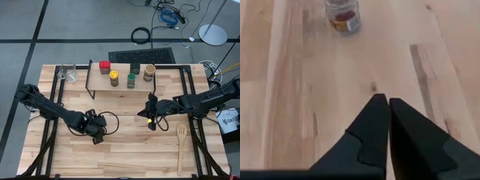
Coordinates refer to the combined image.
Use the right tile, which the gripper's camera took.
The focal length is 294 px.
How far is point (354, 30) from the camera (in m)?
0.381
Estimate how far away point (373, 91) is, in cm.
33.3
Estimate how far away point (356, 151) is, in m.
0.065
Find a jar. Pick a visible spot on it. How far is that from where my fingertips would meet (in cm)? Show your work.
Where the fingertips would meet: at (389, 109), depth ≈ 10.9 cm
Jar: at (342, 9), depth ≈ 34.9 cm
Forward = object depth - fingertip depth = 34.9 - 10.9 = 24.0 cm
Right of the fingertips ≈ -3.2 cm
Down from the fingertips ≈ -7.7 cm
Distance = sqrt(forward^2 + right^2 + down^2) = sqrt(24.0^2 + (-3.2)^2 + (-7.7)^2) = 25.4 cm
